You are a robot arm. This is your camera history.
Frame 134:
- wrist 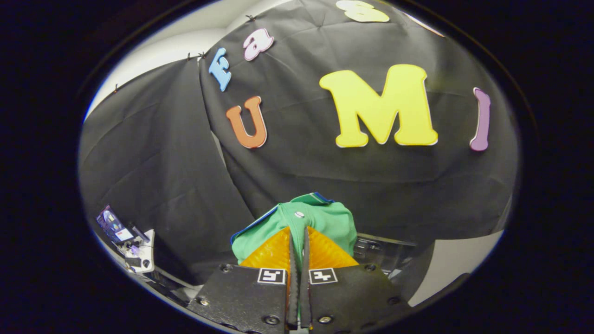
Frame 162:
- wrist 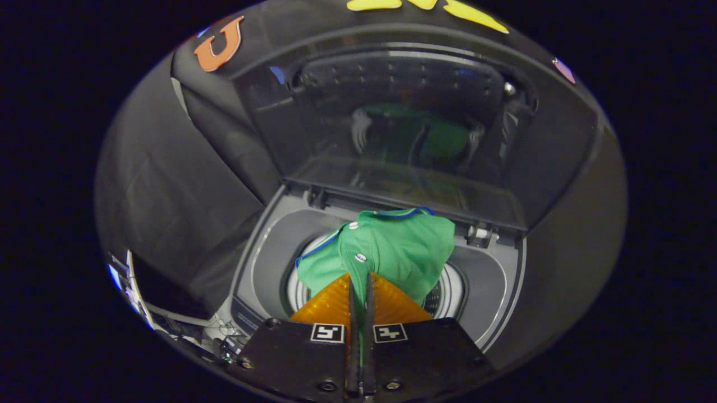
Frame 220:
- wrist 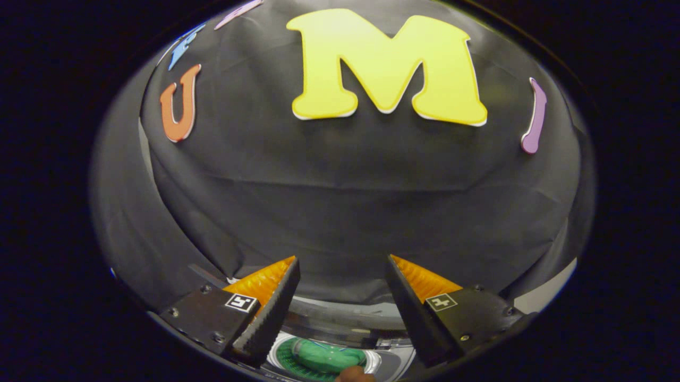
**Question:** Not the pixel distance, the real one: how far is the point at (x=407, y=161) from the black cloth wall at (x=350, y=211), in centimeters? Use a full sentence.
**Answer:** Going straight from the point at (x=407, y=161) to the black cloth wall at (x=350, y=211) covers 17.2 centimeters.

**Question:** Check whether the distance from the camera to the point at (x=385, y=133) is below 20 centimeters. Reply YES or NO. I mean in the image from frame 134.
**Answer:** NO

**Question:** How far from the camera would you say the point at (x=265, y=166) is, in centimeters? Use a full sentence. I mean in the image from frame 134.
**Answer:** The camera sees the point at (x=265, y=166) at a depth of 76.9 centimeters.

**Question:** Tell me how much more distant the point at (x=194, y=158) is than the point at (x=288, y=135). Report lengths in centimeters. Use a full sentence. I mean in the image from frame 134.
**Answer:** Along the optical axis, the point at (x=194, y=158) is offset behind the point at (x=288, y=135) by 13.8 centimeters.

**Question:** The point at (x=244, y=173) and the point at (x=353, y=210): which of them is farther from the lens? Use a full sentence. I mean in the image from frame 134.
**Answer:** Of the two, the point at (x=244, y=173) and the point at (x=353, y=210), the farther is the point at (x=244, y=173).

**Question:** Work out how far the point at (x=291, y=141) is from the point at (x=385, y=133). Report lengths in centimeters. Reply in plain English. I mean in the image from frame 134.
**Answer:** Straight-line distance, the point at (x=291, y=141) to the point at (x=385, y=133): 37.4 centimeters.

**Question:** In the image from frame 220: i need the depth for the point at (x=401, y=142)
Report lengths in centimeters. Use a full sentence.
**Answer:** Looking through the camera, the point at (x=401, y=142) is about 28.6 centimeters away.

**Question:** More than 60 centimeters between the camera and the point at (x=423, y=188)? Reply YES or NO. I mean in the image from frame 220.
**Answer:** NO

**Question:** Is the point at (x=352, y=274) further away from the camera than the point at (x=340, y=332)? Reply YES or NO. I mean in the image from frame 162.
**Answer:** YES

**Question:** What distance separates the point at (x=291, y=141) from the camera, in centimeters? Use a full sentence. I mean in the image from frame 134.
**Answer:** In camera coordinates, the point at (x=291, y=141) has a depth of 61.6 centimeters.

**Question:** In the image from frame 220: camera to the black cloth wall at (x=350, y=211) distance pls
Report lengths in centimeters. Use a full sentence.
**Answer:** Seen from the camera, the black cloth wall at (x=350, y=211) lies at a depth of 37.3 centimeters.

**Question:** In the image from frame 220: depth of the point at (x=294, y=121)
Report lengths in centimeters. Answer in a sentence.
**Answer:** The camera's distance to the point at (x=294, y=121) comes out to 28.1 centimeters.

